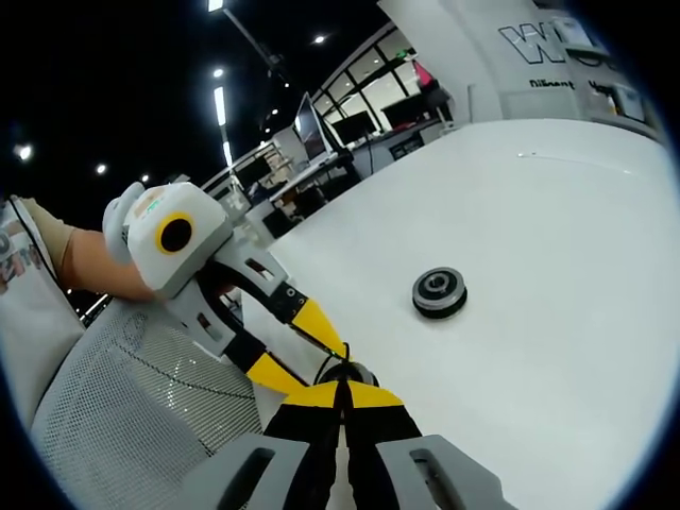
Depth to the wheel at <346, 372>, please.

About 5.2 in.

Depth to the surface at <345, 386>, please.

About 4.0 in.

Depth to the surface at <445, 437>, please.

About 3.5 in.

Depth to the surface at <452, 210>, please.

About 10.4 in.

